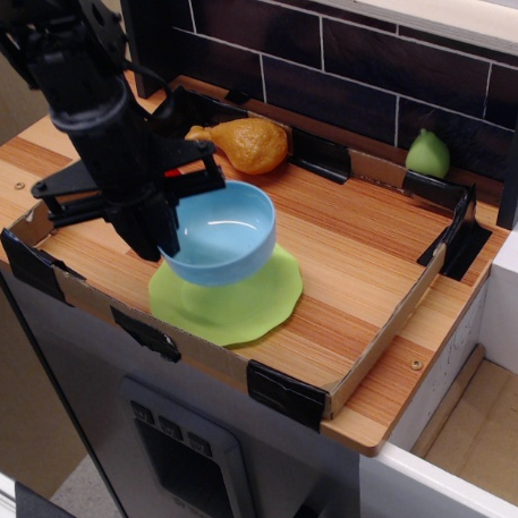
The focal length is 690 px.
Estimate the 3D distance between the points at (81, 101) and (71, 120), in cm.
1.4
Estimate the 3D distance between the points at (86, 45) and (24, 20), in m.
0.04
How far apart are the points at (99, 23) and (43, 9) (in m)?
0.05
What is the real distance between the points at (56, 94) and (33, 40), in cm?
3.4
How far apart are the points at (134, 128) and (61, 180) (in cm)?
5.4
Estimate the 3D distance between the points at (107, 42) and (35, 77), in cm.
3.7
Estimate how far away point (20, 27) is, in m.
0.29
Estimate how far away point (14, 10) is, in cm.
26.4
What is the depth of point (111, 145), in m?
0.35
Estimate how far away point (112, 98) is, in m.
0.34
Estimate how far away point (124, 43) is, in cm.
34.5
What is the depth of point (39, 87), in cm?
33.4
